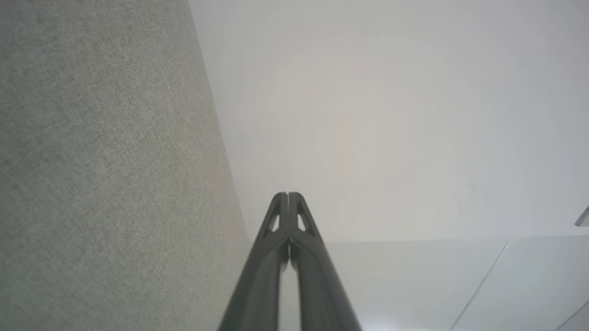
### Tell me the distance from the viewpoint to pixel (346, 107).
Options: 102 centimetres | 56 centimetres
56 centimetres

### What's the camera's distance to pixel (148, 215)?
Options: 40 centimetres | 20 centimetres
20 centimetres

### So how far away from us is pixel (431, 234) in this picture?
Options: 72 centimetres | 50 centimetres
72 centimetres

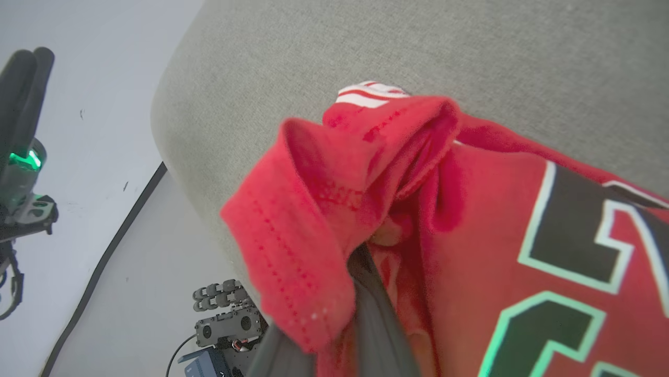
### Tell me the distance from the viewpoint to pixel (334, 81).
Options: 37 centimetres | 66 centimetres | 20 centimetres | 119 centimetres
20 centimetres

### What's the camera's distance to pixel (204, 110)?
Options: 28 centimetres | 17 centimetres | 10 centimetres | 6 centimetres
28 centimetres

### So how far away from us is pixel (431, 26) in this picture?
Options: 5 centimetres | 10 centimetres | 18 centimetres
18 centimetres

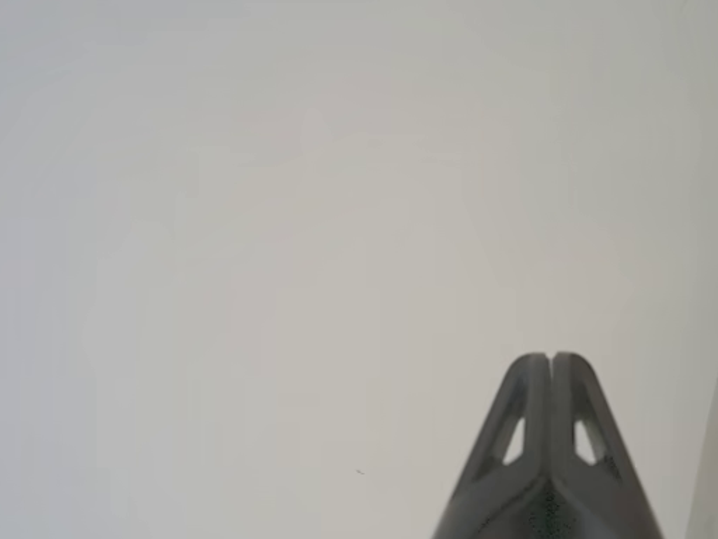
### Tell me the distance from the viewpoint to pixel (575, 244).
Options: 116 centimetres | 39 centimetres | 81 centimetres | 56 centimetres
56 centimetres

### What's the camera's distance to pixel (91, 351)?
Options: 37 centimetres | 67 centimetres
67 centimetres

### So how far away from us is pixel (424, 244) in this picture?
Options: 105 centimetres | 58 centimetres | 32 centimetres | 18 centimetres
58 centimetres

